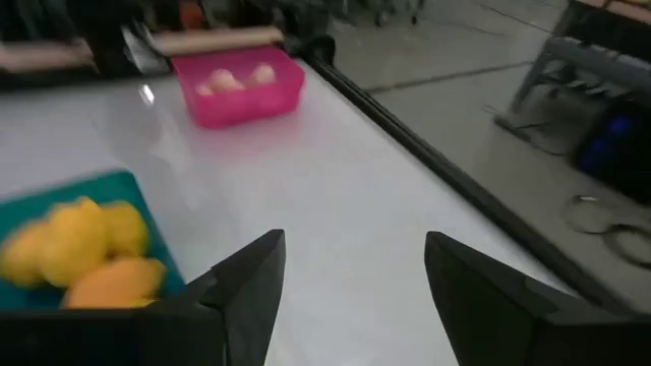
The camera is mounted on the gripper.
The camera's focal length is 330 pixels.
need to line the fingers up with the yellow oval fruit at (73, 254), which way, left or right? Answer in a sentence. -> Horizontally, the yellow oval fruit at (73, 254) is offset from the gripper to the left.
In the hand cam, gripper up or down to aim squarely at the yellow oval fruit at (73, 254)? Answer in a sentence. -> Judging by the wrist camera, the tool tip reaches alignment with the yellow oval fruit at (73, 254) by moving down.
